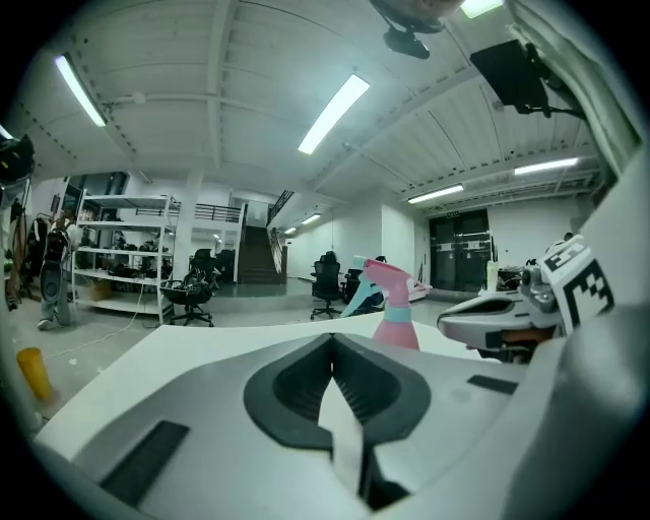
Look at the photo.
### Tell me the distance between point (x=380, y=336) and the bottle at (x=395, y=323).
22 mm

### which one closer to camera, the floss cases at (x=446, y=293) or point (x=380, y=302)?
I can't see the floss cases here.

